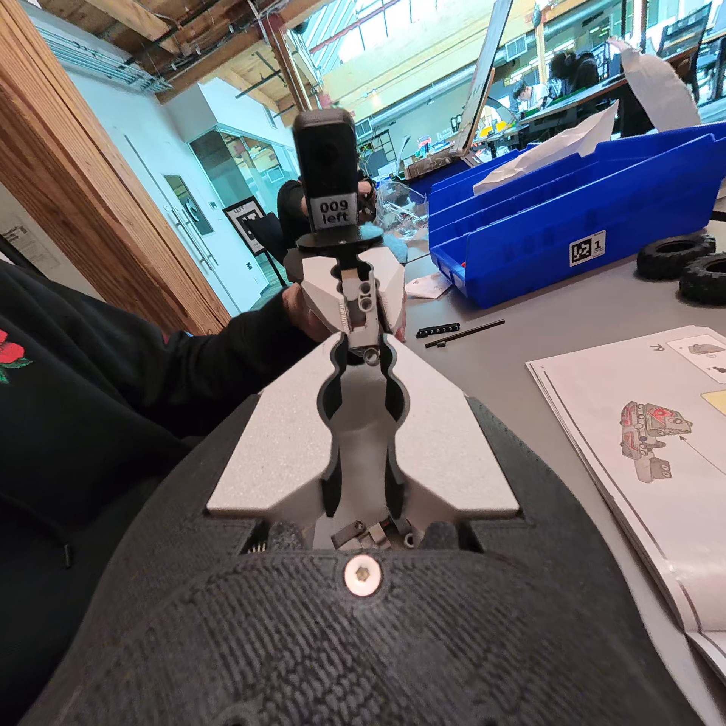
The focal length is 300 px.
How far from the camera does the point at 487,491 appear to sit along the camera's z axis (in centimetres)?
6.7

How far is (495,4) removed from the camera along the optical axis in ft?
3.33

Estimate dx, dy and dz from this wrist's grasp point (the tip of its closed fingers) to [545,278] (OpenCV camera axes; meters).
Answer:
(0.227, -0.092, 0.228)

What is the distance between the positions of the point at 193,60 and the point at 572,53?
170.46 inches

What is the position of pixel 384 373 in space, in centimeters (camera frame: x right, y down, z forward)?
(0.9, 0.4, 12.7)

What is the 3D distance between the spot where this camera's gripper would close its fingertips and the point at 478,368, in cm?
19.7

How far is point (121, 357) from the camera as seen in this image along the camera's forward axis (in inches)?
13.60

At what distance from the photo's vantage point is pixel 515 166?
501mm

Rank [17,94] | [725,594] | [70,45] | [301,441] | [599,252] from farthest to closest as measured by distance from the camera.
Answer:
[70,45], [17,94], [599,252], [725,594], [301,441]

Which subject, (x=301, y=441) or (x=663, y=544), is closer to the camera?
(x=301, y=441)

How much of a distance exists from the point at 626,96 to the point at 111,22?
497.3 cm

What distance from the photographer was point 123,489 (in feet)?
0.84

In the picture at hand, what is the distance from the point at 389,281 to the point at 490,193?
17.31 inches

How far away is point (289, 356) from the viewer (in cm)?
35.5

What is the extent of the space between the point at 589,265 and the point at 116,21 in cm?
531.4

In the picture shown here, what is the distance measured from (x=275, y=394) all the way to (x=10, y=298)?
0.35 metres

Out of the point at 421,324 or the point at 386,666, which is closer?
the point at 386,666

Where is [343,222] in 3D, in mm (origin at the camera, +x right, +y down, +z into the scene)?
(-18, -127, 275)

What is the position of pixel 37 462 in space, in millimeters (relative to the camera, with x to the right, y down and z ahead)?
(-231, 71, 216)

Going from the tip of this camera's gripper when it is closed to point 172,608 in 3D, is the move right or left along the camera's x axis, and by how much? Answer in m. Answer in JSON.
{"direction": "left", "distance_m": 0.029}

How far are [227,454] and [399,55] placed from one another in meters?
6.83

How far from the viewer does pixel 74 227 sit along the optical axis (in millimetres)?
661

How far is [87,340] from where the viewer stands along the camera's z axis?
318 millimetres

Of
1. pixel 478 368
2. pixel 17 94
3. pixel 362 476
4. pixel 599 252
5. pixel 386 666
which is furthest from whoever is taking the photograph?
pixel 17 94

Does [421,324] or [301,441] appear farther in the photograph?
[421,324]

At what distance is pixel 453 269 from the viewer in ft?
1.38

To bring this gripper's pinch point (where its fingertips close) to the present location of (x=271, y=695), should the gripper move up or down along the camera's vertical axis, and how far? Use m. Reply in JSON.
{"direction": "down", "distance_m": 0.056}
